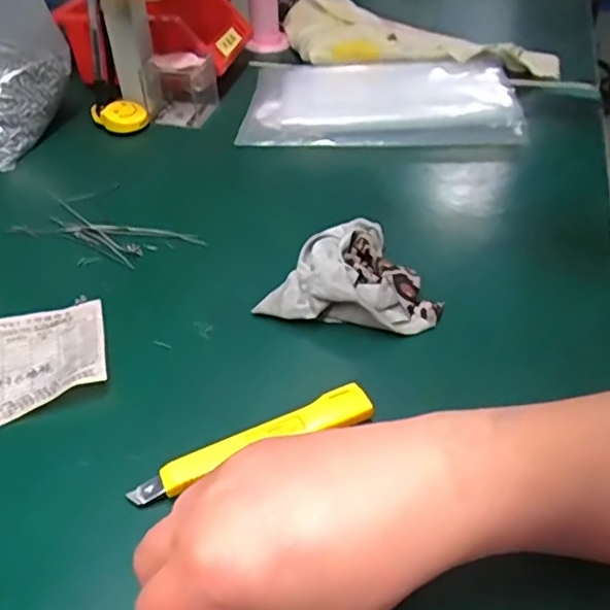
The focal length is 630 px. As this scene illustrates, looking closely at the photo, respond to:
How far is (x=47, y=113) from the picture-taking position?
60.3 centimetres

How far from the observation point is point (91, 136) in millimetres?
621

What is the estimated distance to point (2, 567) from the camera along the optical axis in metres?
0.288

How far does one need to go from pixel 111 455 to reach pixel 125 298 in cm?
13.0

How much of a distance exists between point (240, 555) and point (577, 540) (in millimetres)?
128

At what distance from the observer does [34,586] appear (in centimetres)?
28.1

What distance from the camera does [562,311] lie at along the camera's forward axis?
56.2 centimetres

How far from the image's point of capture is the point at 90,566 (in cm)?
28.6

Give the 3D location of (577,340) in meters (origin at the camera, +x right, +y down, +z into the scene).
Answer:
(0.253, 0.033, 0.584)

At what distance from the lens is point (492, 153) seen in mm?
561

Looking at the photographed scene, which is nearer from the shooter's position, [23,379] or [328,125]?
[23,379]

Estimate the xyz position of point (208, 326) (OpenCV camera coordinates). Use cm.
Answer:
(-6.2, 1.4, 40.3)

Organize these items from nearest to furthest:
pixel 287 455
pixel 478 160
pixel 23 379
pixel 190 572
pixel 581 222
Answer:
1. pixel 190 572
2. pixel 287 455
3. pixel 23 379
4. pixel 581 222
5. pixel 478 160

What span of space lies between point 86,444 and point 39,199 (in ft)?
0.915

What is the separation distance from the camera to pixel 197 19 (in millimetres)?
742

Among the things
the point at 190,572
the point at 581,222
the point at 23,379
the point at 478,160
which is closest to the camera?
the point at 190,572

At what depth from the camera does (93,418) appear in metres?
0.346

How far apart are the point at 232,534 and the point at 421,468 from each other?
0.066 meters

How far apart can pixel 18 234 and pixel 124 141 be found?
0.535ft

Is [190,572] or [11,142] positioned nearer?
[190,572]

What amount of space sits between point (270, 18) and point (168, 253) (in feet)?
1.461

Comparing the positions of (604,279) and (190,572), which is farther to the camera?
(604,279)

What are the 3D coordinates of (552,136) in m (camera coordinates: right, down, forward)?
(0.231, -0.157, 0.586)
